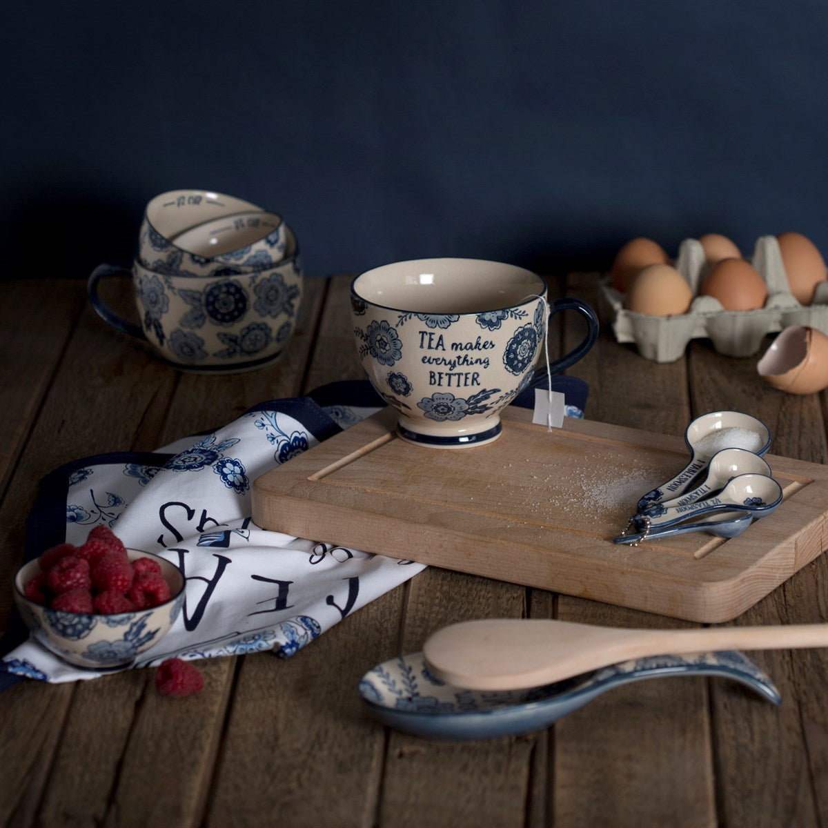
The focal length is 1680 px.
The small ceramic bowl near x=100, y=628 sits 0.879 meters from the camera.
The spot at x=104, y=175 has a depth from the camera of 1.631 meters.
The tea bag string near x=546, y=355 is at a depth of 1.146 meters.
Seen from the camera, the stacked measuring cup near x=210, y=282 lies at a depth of 1.309 meters.
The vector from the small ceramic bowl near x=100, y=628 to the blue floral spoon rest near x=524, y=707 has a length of 0.226 meters.
